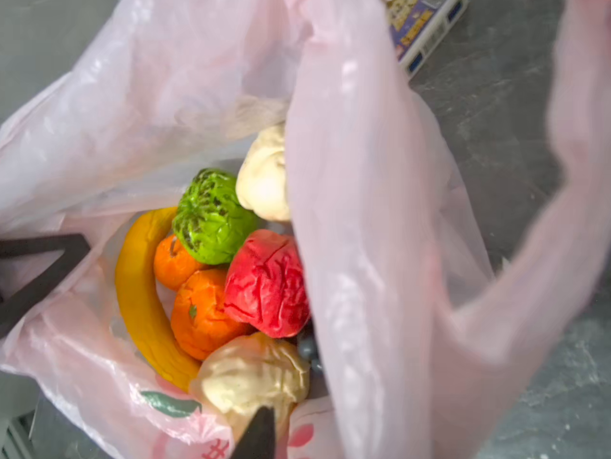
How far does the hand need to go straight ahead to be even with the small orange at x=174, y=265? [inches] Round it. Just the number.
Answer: 6
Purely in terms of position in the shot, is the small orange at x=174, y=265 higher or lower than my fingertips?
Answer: higher
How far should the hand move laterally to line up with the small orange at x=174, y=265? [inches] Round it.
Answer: left 4
